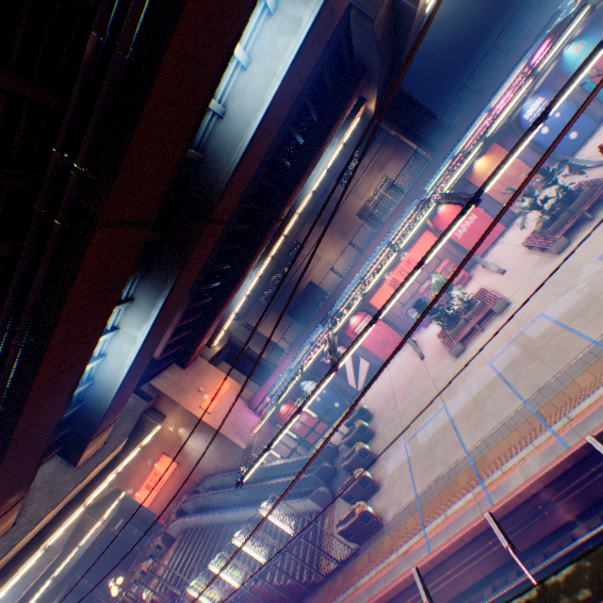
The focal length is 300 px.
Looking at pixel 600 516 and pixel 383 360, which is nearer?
pixel 600 516

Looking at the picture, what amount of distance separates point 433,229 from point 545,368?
1123cm

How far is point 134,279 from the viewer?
13016mm

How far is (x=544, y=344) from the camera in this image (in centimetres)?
1205

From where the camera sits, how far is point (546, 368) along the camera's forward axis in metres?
11.2

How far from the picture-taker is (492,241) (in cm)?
2117

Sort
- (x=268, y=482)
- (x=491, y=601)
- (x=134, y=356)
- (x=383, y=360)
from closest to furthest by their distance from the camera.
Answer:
1. (x=491, y=601)
2. (x=134, y=356)
3. (x=268, y=482)
4. (x=383, y=360)

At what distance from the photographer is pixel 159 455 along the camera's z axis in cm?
2628

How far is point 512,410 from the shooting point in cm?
1145

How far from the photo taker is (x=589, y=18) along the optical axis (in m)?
17.4

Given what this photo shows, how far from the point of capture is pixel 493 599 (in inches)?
361

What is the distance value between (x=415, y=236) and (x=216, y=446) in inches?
904

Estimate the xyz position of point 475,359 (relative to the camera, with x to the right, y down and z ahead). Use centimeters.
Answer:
(879, 293, 1525)

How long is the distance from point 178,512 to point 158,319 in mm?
19186

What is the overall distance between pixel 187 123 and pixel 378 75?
1730 centimetres

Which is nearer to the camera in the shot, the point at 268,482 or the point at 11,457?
the point at 11,457

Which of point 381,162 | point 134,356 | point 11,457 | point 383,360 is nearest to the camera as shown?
point 11,457

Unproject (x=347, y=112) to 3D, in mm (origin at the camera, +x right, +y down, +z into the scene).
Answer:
(3225, -13334, 21281)

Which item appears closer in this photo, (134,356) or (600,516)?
(600,516)

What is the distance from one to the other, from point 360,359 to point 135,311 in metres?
17.5

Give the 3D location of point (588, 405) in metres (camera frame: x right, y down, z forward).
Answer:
(8.75, 3.18, 9.20)

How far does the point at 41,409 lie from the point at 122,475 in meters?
23.0

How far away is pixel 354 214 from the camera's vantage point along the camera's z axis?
138ft
